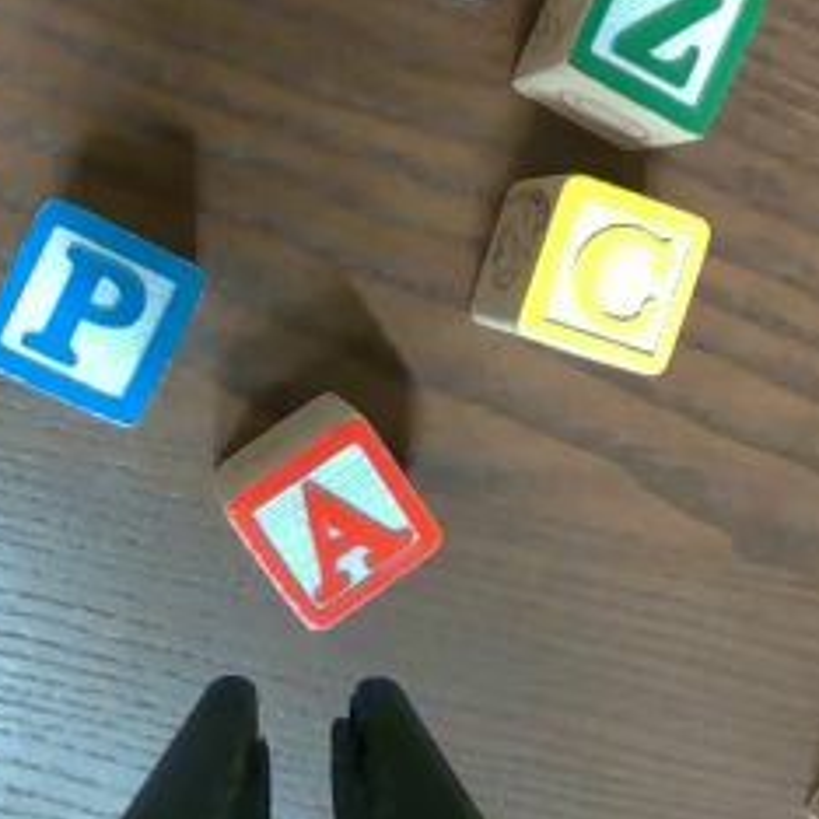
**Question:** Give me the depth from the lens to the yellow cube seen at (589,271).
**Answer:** 203 millimetres from the camera.

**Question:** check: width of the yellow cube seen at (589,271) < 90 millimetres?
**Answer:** Yes.

